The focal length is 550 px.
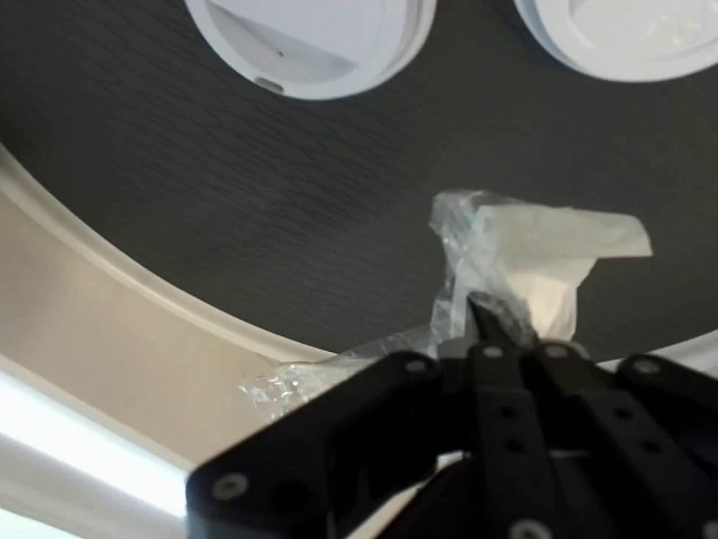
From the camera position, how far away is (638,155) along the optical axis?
21.9 centimetres

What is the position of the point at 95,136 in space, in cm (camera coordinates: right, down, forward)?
(-12.9, -6.5, 27.7)

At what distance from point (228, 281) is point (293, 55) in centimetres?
16.5

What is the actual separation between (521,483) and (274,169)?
21.8cm

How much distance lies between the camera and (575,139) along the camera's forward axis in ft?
0.721

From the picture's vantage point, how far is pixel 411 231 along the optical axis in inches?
11.02

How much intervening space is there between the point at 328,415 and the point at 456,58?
15.5cm

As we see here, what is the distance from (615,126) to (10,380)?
1.042 ft

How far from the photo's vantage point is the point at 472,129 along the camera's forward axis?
8.97 inches

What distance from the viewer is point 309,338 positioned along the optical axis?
371 millimetres

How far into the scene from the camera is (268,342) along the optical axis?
37.5 centimetres

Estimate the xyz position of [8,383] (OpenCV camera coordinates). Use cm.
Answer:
(-18.4, 6.0, 29.9)

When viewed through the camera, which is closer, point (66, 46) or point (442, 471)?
point (442, 471)

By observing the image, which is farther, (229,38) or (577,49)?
(229,38)

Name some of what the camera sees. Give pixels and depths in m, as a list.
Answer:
- grey tray (267, 216): 0.294 m

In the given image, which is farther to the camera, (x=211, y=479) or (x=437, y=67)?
(x=437, y=67)

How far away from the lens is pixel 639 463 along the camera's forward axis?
0.081 meters

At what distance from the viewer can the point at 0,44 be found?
0.811ft
